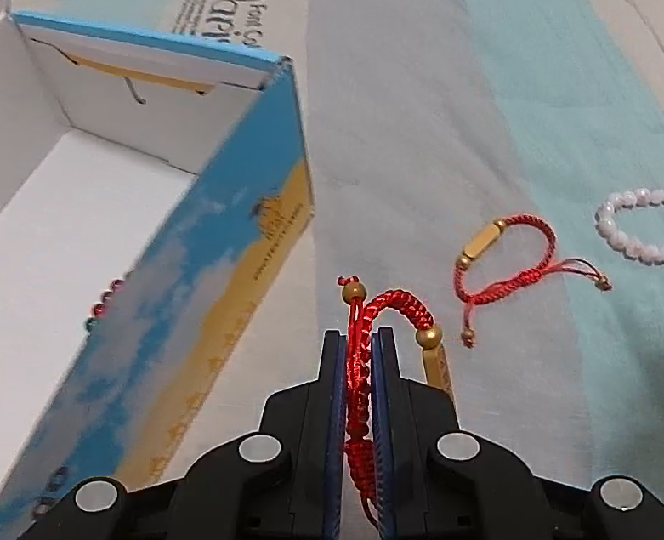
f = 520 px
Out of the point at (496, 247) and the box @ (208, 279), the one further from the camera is the point at (496, 247).
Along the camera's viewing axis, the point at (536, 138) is thirty-five centimetres out.
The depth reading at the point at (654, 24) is forty-two centimetres.
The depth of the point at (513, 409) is twenty-six centimetres.
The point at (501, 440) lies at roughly twenty-five centimetres from the camera.
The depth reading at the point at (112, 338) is seventeen centimetres.
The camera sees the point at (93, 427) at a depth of eighteen centimetres.
